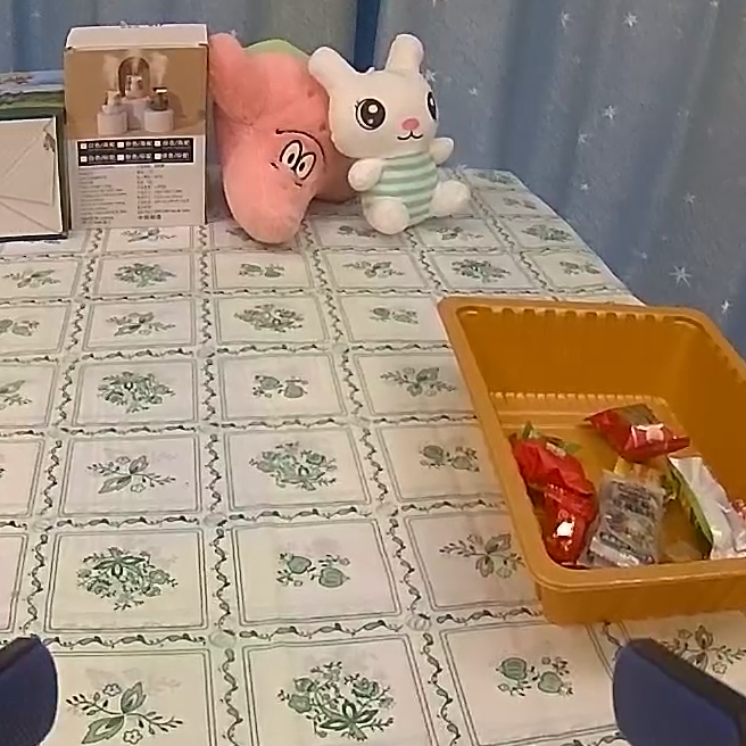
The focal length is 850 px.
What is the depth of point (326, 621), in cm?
42.7
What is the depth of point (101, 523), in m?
0.470
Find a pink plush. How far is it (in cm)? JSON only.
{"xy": [274, 149], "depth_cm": 76.6}
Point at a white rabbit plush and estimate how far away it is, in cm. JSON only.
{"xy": [394, 132], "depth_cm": 74.8}
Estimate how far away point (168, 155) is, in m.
0.750
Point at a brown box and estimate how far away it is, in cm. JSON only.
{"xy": [138, 126], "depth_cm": 72.8}
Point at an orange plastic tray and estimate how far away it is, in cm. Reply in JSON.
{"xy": [723, 359], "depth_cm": 55.3}
